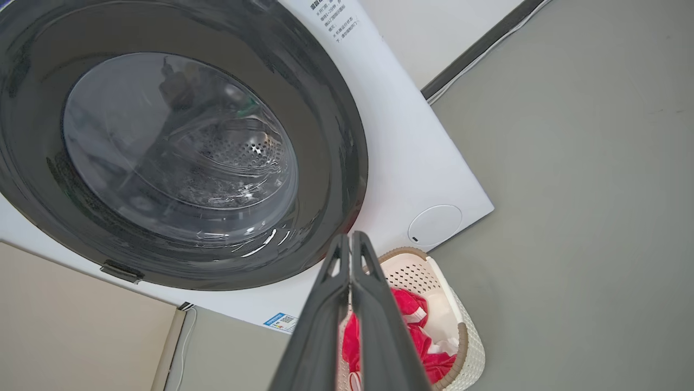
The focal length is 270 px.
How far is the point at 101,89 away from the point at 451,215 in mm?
597

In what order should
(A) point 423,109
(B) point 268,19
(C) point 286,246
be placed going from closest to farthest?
1. (B) point 268,19
2. (A) point 423,109
3. (C) point 286,246

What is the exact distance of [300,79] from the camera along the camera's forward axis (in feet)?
1.054

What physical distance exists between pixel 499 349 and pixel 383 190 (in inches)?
12.82

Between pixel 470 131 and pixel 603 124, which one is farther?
pixel 470 131

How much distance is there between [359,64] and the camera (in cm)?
34.1

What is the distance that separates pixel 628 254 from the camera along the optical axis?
0.362 meters

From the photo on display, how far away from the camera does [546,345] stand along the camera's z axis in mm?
386

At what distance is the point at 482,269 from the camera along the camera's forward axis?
1.688 ft

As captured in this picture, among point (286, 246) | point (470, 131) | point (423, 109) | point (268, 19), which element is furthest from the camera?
point (470, 131)

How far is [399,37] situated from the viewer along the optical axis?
79.9 centimetres

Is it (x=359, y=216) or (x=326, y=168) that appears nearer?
(x=326, y=168)

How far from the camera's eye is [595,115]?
47.9 cm

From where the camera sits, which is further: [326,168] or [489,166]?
[489,166]

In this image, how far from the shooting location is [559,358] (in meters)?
0.366

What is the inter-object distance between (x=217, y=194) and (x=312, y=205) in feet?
0.616

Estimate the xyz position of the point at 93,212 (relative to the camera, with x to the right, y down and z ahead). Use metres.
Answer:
(-0.402, -0.007, 0.404)

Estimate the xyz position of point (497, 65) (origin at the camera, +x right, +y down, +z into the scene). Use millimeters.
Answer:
(419, -425, 735)

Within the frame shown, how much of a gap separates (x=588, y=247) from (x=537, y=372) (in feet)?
0.674

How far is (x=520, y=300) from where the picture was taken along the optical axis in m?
0.443

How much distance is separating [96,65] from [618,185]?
0.739m

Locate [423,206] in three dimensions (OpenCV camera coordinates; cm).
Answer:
(14.6, -2.2, 52.4)

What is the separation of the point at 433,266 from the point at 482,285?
0.542 ft
